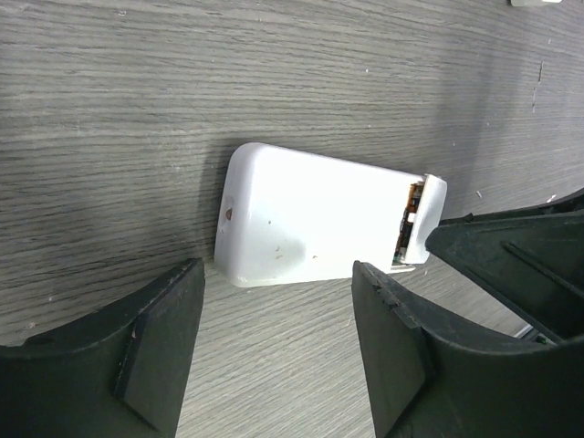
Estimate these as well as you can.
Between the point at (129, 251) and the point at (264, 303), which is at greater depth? the point at (264, 303)
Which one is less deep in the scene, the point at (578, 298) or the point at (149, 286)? the point at (149, 286)
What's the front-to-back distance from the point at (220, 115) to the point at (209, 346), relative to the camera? 0.022 metres
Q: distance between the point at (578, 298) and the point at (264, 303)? 0.144 metres
